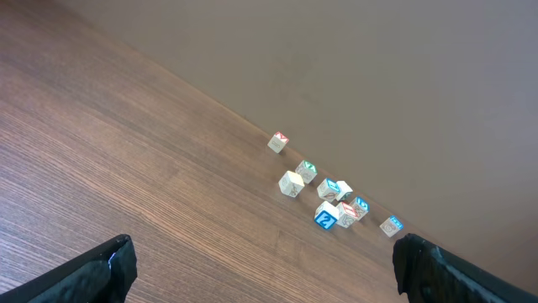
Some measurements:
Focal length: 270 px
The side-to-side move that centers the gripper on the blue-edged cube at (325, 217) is 9.4 centimeters right.
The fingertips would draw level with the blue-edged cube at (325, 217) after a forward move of 28.8 centimeters.
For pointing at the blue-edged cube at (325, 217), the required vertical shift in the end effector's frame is down.
